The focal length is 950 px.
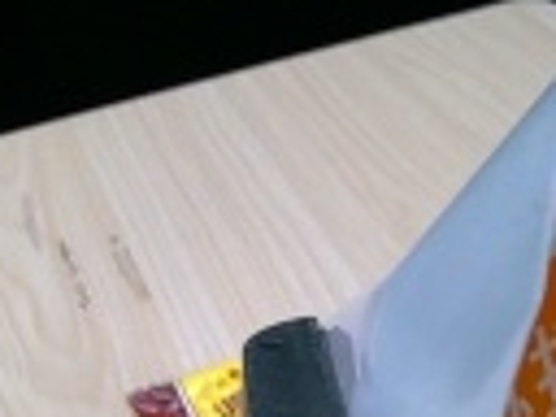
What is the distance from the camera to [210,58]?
931 millimetres

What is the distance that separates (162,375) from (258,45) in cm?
61.6

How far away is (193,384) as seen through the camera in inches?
8.06

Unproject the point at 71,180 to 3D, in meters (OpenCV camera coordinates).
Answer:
(-0.108, -0.014, 0.493)

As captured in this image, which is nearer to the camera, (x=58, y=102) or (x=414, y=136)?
(x=414, y=136)

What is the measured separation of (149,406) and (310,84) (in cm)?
37.6

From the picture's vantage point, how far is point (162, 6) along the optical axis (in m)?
0.88

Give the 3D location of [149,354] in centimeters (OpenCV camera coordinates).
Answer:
(-5.4, 6.1, 38.9)

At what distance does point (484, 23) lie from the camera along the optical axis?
0.60m

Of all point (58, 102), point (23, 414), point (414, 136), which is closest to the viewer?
point (23, 414)

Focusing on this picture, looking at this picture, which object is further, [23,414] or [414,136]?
[414,136]

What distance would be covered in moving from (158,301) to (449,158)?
0.17 m

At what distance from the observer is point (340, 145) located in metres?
0.51

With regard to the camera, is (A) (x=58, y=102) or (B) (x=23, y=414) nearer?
(B) (x=23, y=414)

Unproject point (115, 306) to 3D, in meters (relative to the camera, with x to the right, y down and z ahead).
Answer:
(-0.072, 0.043, 0.413)

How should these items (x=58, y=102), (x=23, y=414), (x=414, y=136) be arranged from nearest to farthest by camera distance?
(x=23, y=414) → (x=414, y=136) → (x=58, y=102)

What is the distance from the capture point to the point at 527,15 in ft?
2.00

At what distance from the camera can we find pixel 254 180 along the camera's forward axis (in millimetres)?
484

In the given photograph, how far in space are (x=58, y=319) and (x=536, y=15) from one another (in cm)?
36.3

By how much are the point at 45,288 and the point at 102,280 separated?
0.03m

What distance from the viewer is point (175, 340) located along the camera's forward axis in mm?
395

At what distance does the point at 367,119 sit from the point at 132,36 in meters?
0.41

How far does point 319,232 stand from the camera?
0.45m
